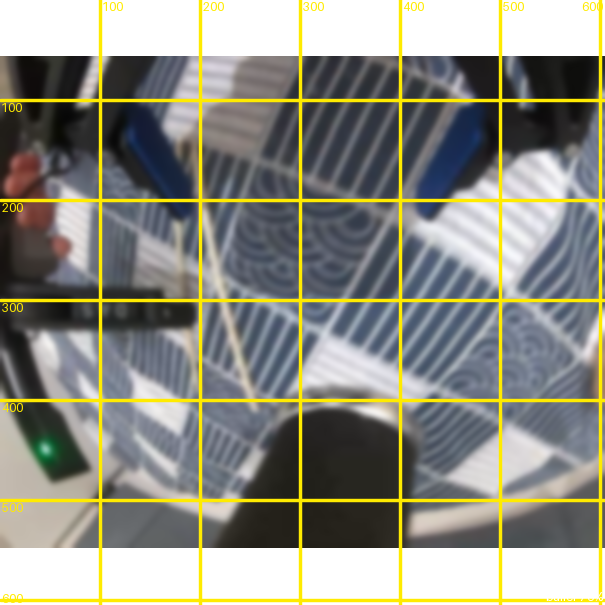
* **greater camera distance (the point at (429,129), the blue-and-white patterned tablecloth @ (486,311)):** the blue-and-white patterned tablecloth @ (486,311)
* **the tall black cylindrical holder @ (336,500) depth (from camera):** 116 millimetres
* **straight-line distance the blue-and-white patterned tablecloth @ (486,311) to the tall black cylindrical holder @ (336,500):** 126 millimetres
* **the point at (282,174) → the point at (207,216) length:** 53 millimetres
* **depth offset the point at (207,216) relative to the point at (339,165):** 32 millimetres
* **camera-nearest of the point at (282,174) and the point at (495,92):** the point at (495,92)
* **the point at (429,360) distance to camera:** 147 millimetres
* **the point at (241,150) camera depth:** 134 millimetres
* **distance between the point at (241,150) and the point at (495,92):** 128 millimetres
